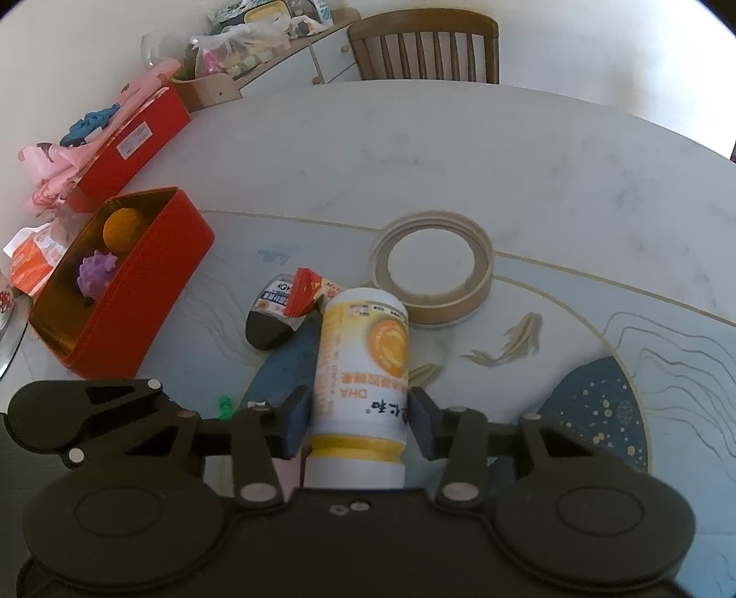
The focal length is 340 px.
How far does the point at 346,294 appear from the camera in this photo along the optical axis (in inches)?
5.82

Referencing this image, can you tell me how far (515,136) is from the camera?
27.7 cm

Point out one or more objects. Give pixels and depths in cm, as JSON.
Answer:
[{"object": "yellow-white bottle", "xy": [364, 364], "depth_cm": 13.1}]

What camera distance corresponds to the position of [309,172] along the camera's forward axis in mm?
318

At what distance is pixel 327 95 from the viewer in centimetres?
43.0

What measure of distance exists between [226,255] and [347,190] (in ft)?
0.397

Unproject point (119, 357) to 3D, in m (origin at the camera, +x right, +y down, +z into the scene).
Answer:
(-0.191, 0.034, 0.221)

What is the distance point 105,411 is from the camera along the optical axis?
0.384ft

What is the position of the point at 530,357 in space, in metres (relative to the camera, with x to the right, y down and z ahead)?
(0.094, 0.024, 0.172)

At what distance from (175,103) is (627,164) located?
74.6 cm

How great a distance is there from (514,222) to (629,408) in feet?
0.491

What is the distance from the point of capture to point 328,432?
120 millimetres

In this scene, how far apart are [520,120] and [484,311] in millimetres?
244

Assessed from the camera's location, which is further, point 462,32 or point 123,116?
point 462,32

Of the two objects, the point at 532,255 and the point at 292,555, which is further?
the point at 532,255

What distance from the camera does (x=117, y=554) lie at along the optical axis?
0.032 m

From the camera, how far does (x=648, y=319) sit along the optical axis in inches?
6.23

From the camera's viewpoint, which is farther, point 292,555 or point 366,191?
point 366,191
